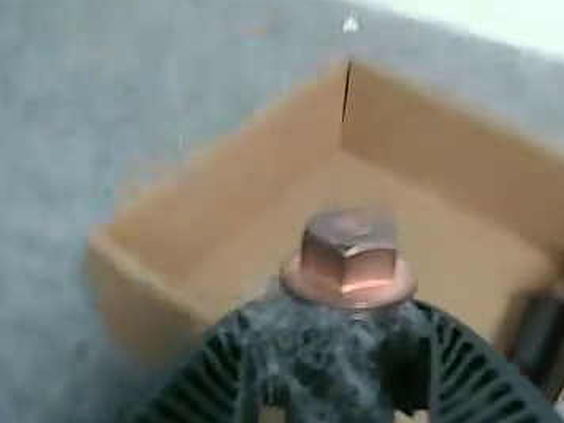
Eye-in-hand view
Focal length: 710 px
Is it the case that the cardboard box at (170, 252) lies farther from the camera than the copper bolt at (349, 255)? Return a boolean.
true
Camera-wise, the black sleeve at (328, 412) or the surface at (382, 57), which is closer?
black sleeve at (328, 412)
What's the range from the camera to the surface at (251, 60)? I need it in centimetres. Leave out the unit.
42.1
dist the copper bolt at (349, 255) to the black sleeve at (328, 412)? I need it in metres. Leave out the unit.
0.023
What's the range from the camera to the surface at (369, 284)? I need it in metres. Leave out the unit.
0.106
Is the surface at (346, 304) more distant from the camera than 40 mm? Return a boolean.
true
